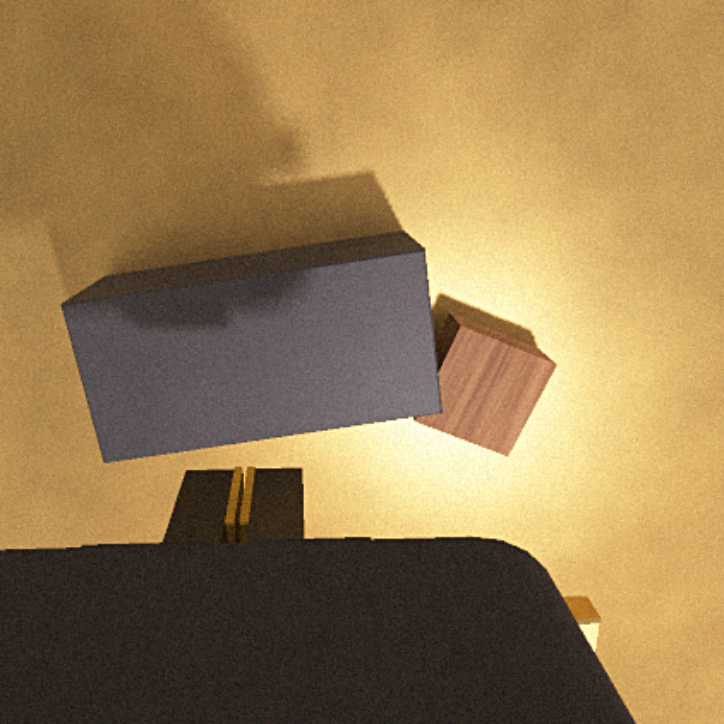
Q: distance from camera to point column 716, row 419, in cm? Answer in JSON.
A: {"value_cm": 27.0}
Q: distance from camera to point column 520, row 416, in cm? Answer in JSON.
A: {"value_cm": 24.1}
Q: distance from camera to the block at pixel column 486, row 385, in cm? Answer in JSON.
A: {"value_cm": 23.6}
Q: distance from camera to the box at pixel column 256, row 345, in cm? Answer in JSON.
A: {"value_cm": 19.7}
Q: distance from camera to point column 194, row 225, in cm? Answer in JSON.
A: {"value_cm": 22.8}
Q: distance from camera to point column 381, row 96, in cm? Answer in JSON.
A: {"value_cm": 22.0}
